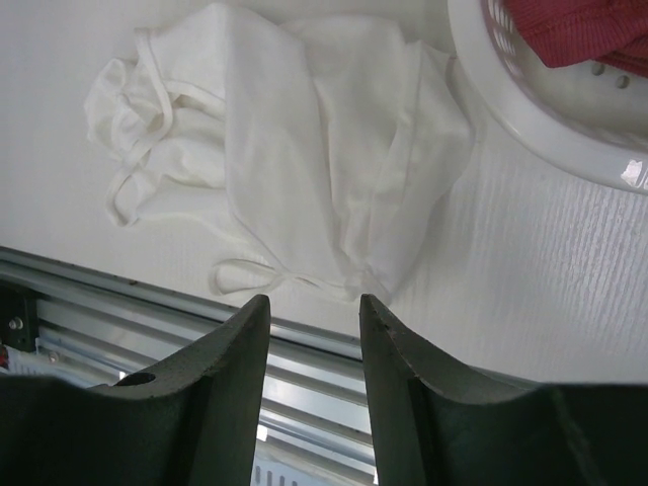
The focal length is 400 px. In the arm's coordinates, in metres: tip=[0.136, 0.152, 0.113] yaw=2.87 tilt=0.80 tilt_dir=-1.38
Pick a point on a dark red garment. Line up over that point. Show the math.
Dark red garment: at (568, 32)
Spot straight below the gripper: (365, 267)
Offset right in the picture ≈ 0.080 m
Offset up in the picture ≈ 0.100 m
Picture right, in the arm's axes = (cos(yaw), sin(yaw)) = (cos(2.87), sin(2.87)) = (-0.963, 0.268)
Picture up, in the arm's axes = (-sin(yaw), cos(yaw)) = (-0.268, -0.963)
Move = offset right · picture right + offset up · picture up = 0.080 · (-0.963, 0.268) + 0.100 · (-0.268, -0.963) = (-0.104, -0.075) m
New position = tip + move = (0.136, 0.152) + (-0.104, -0.075) = (0.032, 0.077) m
Length of the move = √((-0.104)² + (-0.075)²) = 0.128 m
Already lined up (within 0.02 m)? 0.128 ≥ 0.02, so no
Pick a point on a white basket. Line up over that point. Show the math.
White basket: at (588, 142)
Spot straight below the gripper: (365, 267)
Offset right in the picture ≈ 0.085 m
Offset up in the picture ≈ 0.058 m
Picture right, in the arm's axes = (cos(yaw), sin(yaw)) = (cos(2.87), sin(2.87)) = (-0.963, 0.268)
Picture up, in the arm's axes = (-sin(yaw), cos(yaw)) = (-0.268, -0.963)
Move = offset right · picture right + offset up · picture up = 0.085 · (-0.963, 0.268) + 0.058 · (-0.268, -0.963) = (-0.097, -0.033) m
New position = tip + move = (0.136, 0.152) + (-0.097, -0.033) = (0.039, 0.119) m
Length of the move = √((-0.097)² + (-0.033)²) = 0.102 m
Already lined up (within 0.02 m)? 0.102 ≥ 0.02, so no
